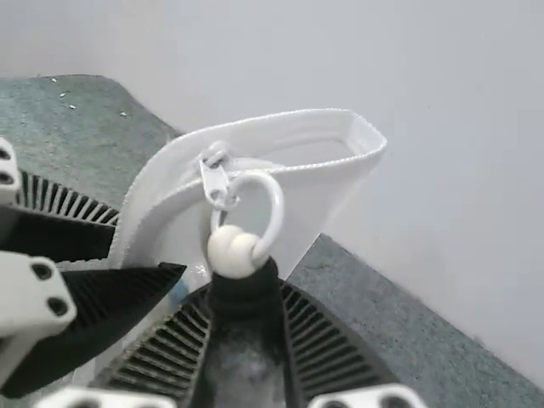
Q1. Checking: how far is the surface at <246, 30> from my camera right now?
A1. 47.6 centimetres.

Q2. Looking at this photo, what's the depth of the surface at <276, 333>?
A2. 11.1 centimetres.

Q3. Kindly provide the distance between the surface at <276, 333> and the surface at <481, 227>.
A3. 34.2 centimetres.

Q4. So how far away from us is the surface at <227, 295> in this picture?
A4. 11.4 centimetres.

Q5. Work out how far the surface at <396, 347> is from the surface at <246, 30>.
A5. 39.9 centimetres.

